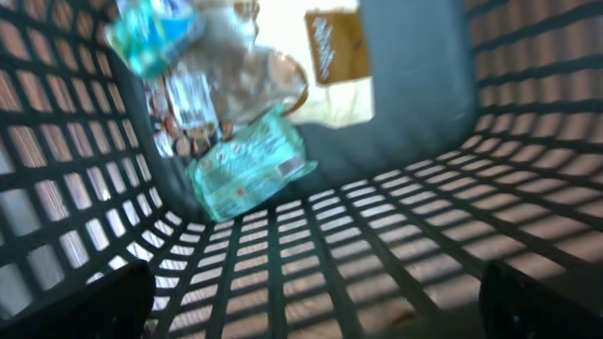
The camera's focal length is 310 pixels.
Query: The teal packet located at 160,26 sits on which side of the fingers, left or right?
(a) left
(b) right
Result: (a) left
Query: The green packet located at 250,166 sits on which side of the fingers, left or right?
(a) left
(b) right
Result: (a) left
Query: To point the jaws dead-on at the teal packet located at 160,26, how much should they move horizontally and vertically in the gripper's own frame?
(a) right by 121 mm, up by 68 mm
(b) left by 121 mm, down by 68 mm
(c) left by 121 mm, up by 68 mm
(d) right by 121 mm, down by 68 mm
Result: (c) left by 121 mm, up by 68 mm
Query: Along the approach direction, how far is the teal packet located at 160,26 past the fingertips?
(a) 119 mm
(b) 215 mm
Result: (b) 215 mm
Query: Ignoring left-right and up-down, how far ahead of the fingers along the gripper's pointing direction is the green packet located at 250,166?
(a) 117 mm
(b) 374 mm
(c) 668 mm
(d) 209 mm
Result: (d) 209 mm
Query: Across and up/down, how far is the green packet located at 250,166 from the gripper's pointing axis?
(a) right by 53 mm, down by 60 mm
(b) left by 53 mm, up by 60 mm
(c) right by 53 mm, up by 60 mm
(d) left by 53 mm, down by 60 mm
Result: (d) left by 53 mm, down by 60 mm
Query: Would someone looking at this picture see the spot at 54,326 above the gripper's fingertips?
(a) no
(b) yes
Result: (a) no
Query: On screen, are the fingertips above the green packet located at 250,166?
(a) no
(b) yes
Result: (a) no
